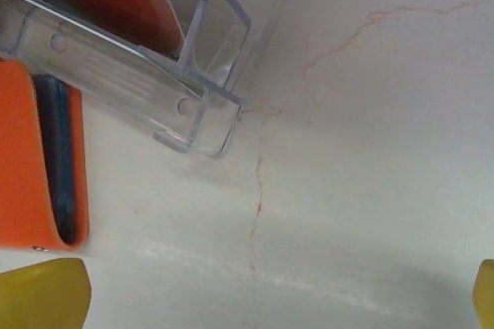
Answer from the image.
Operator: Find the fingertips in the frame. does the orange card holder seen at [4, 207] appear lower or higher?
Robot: In the frame, the orange card holder seen at [4, 207] appears higher than the fingertips.
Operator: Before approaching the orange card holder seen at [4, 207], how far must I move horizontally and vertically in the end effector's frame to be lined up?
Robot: Move 108 mm to the left and 21 mm down.
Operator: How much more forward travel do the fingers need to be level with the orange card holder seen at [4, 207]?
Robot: About 54 mm along the axis.
